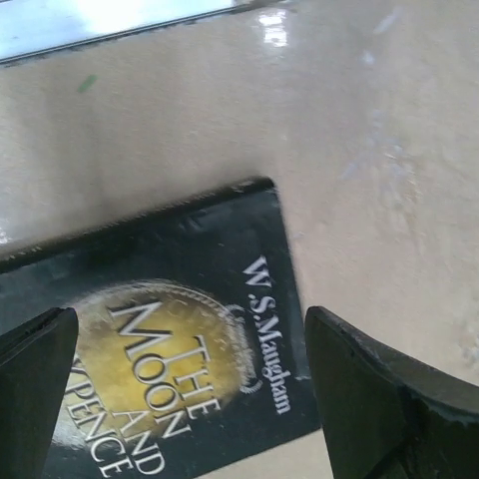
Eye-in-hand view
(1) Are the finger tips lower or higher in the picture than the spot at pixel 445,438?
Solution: higher
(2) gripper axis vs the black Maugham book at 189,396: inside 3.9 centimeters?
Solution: nope
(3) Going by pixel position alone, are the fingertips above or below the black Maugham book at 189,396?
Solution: above
